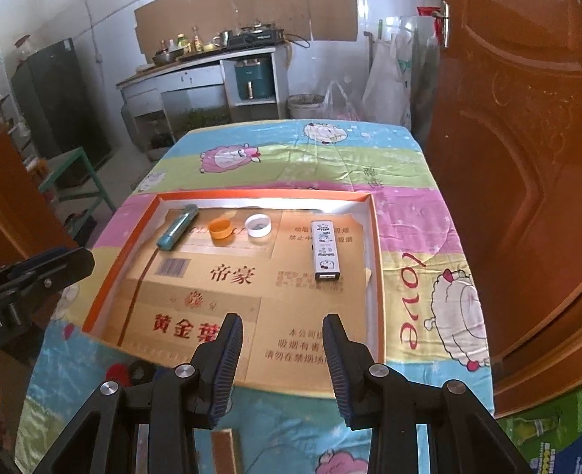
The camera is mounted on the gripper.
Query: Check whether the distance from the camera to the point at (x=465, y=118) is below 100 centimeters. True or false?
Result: True.
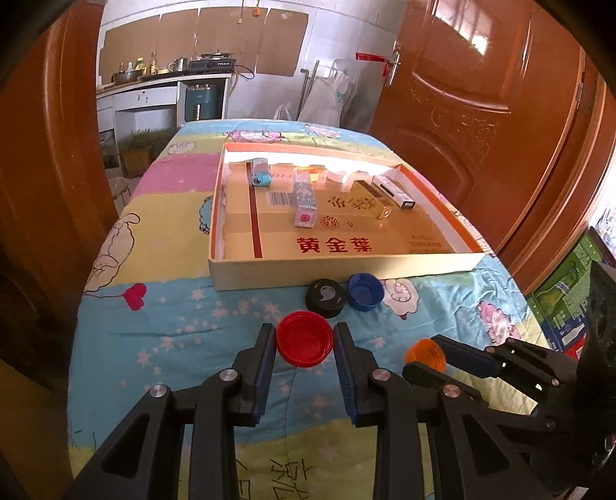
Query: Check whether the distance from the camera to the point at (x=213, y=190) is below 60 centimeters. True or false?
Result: True.
